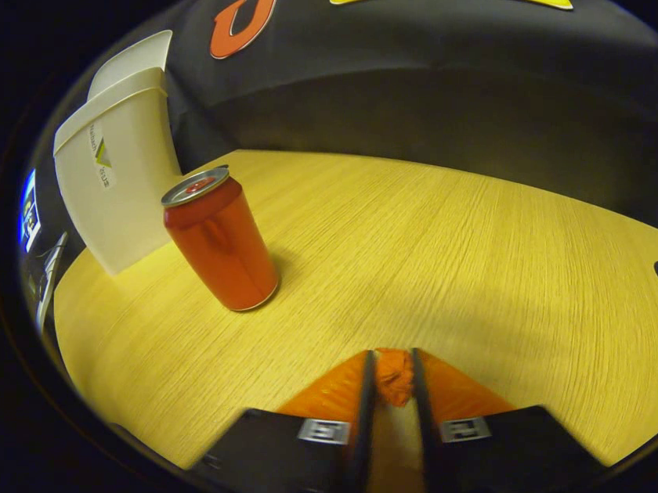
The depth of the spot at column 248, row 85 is 41.3 cm.
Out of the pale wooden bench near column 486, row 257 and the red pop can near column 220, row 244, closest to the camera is the red pop can.
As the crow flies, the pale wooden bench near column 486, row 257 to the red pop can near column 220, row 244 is 21.3 cm.
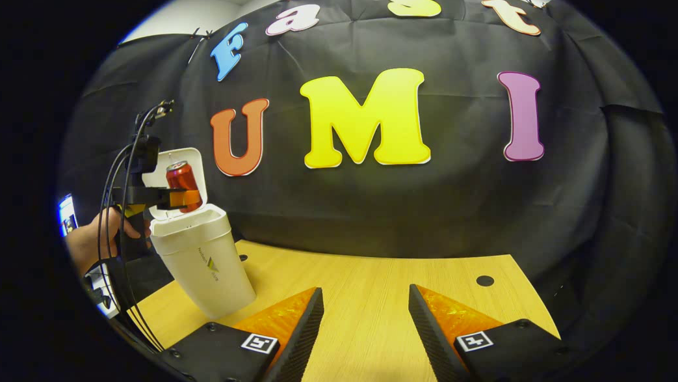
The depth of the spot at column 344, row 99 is 51.4 cm.
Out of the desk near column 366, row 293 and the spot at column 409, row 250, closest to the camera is the desk near column 366, row 293.
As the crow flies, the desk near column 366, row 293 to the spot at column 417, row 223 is 26.8 cm.
